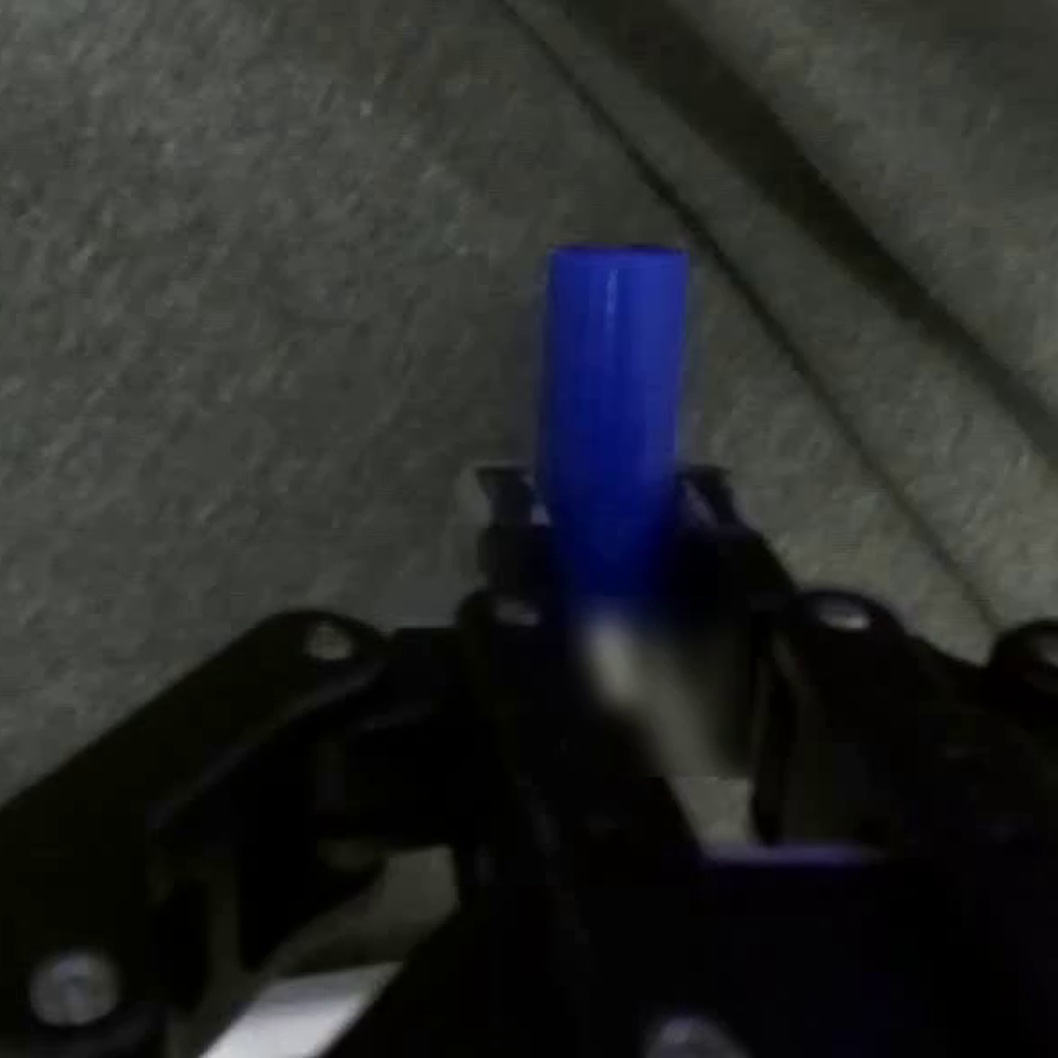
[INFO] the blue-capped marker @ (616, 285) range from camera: 15 cm
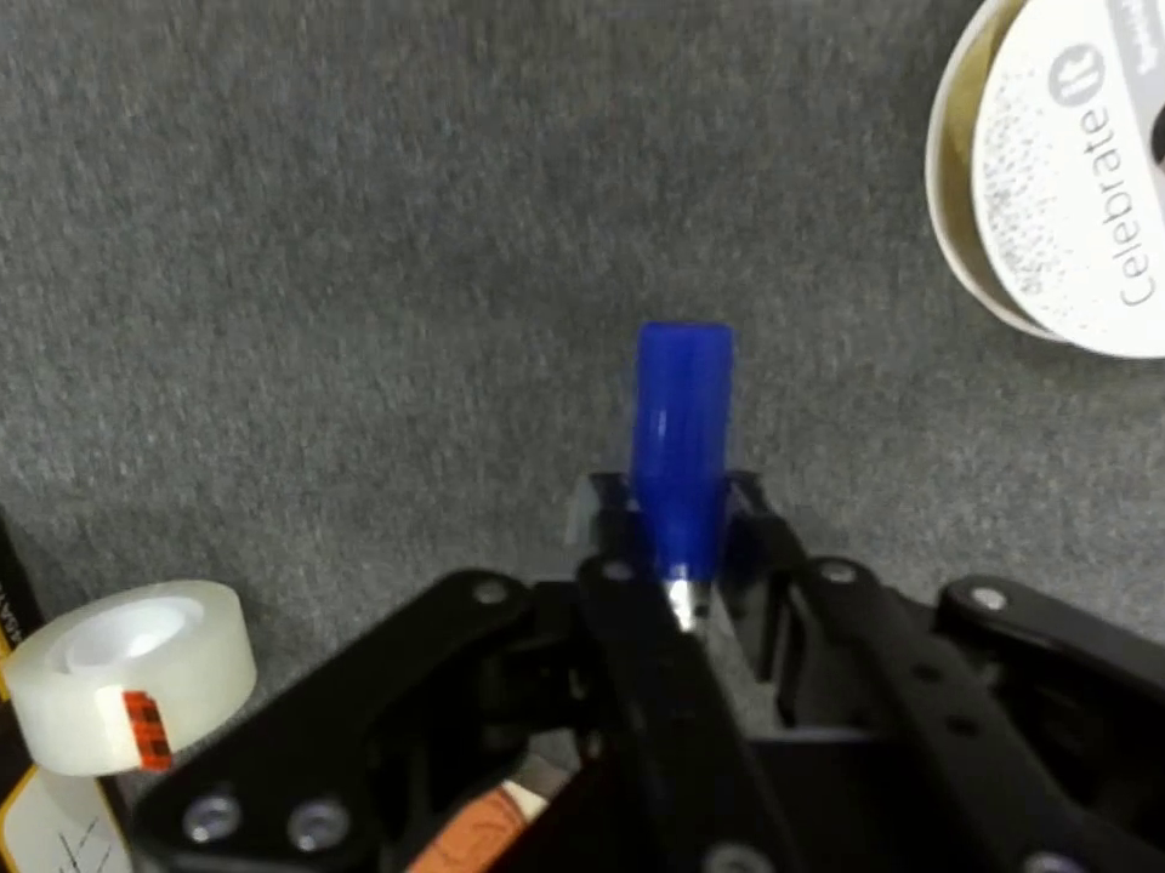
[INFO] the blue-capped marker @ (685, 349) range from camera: 16 cm
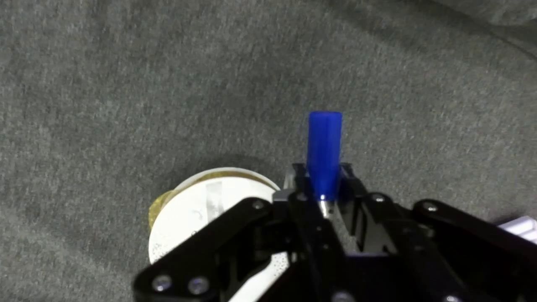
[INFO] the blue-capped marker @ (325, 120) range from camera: 15 cm
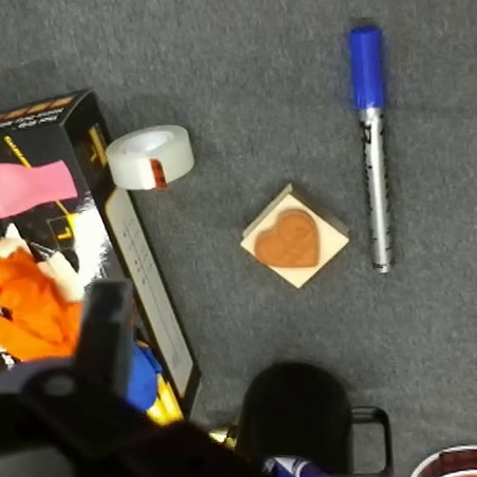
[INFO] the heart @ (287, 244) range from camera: 52 cm
